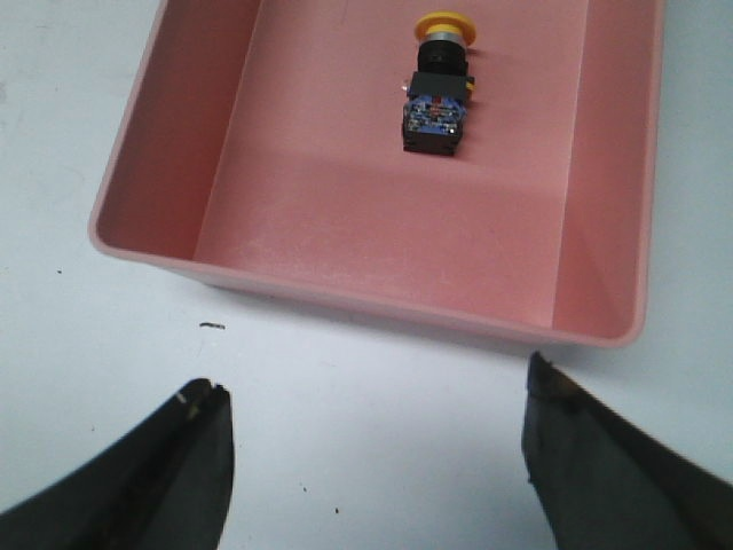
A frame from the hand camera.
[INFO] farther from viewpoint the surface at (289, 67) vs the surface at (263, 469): surface at (289, 67)
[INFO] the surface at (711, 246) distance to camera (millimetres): 341
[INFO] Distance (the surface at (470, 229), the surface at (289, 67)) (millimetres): 162
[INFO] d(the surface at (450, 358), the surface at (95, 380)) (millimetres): 210
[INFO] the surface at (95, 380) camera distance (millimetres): 336
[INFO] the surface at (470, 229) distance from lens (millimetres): 346
